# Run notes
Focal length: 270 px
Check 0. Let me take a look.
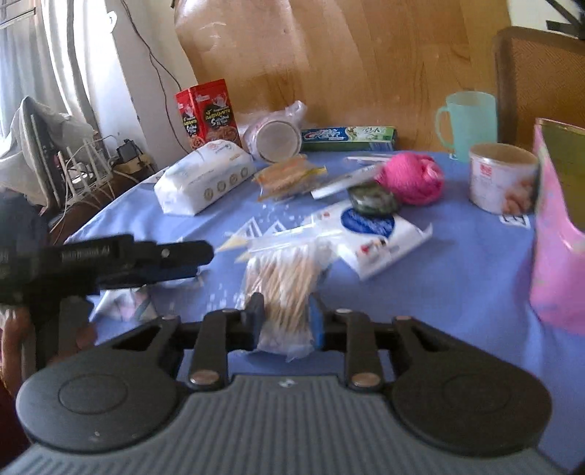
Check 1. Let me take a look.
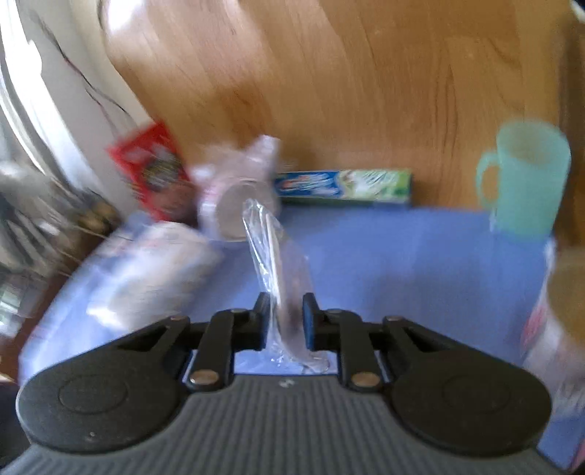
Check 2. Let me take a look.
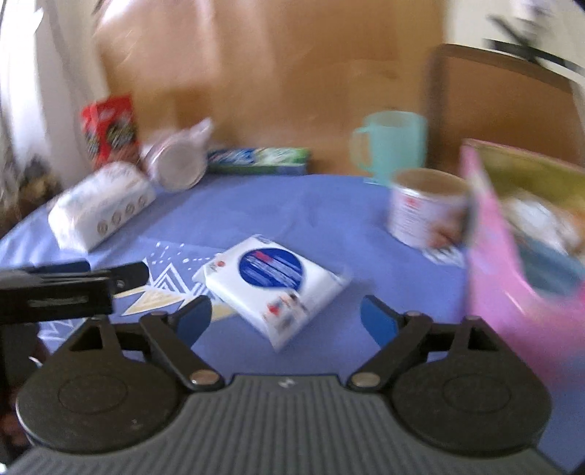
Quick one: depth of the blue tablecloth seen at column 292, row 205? Somewhere near 33.0 cm.
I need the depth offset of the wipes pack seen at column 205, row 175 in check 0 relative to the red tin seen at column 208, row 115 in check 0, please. I'd say -11.4 cm.
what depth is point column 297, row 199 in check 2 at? Point column 297, row 199 in check 2 sits about 34.6 cm away.
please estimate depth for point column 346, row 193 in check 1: Roughly 33.2 cm from the viewpoint.
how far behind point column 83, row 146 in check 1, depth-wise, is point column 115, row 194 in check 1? I'd say 9.4 cm.
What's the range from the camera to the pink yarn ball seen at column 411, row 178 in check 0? Close to 24.3 cm.
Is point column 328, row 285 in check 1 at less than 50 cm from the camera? Yes
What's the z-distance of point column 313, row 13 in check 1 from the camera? Close to 24.8 cm.
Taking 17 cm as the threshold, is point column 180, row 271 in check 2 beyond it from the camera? Yes
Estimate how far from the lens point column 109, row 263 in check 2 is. 25.7 cm from the camera.
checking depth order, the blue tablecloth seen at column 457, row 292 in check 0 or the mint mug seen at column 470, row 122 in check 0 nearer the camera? Closer: the blue tablecloth
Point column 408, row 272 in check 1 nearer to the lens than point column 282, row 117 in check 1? Yes
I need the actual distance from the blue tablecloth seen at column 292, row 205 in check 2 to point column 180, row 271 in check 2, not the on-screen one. Best guess: 15.6 cm.
